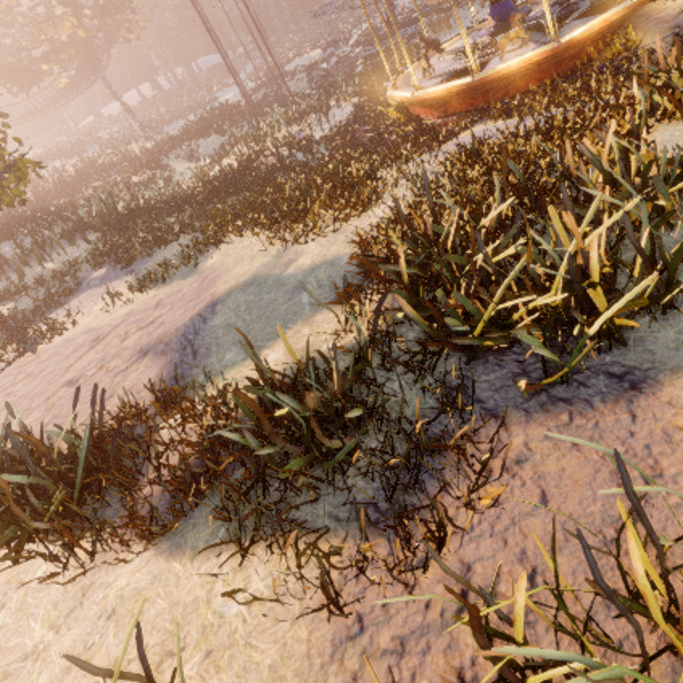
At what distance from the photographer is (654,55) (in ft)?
34.6

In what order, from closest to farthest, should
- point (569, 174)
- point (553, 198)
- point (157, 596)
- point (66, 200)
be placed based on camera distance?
point (157, 596)
point (569, 174)
point (553, 198)
point (66, 200)

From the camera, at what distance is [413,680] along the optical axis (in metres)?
3.27

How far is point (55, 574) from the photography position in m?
5.39

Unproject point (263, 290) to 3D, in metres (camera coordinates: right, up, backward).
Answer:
(-1.29, 0.88, -8.52)

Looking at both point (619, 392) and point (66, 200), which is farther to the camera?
point (66, 200)

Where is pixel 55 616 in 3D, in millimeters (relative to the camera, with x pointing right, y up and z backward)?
(-2628, -2493, -5058)

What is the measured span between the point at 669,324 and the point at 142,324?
28.1 ft

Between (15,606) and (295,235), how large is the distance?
6.51 metres

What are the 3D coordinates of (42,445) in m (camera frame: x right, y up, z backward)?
(-3.64, -1.23, -6.49)

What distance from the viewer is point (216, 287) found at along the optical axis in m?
9.58

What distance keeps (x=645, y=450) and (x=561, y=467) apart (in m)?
0.56

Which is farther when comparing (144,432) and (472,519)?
(144,432)

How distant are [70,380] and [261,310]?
3.97 m

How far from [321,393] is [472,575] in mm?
2325

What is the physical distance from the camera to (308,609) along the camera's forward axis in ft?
12.9

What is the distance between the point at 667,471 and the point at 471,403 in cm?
158

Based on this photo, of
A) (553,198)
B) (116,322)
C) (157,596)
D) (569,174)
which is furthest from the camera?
(116,322)

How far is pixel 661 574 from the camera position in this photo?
2.79m

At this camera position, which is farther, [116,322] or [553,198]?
[116,322]

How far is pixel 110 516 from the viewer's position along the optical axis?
19.1 ft

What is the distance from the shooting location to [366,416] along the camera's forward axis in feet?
16.9

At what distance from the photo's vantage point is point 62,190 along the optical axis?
32077 millimetres
